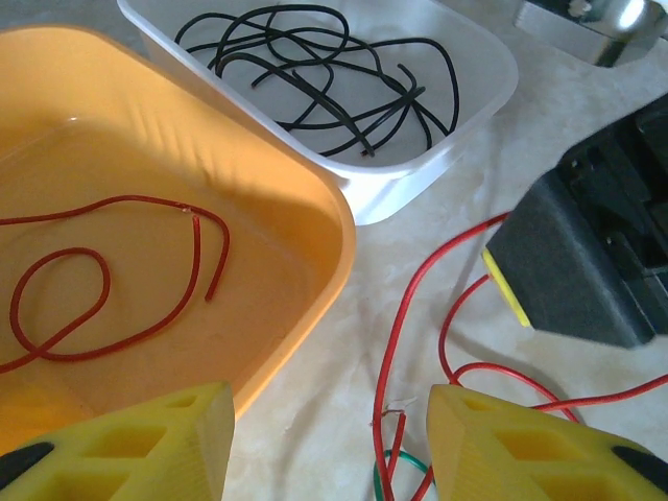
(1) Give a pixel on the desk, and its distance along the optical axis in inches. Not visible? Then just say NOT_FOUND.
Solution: (314, 419), 7.7 inches
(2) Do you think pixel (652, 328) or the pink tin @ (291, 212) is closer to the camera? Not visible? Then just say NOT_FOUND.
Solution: NOT_FOUND
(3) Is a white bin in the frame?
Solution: yes
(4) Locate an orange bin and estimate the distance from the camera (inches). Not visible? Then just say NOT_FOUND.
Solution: (334, 223), 7.2 inches
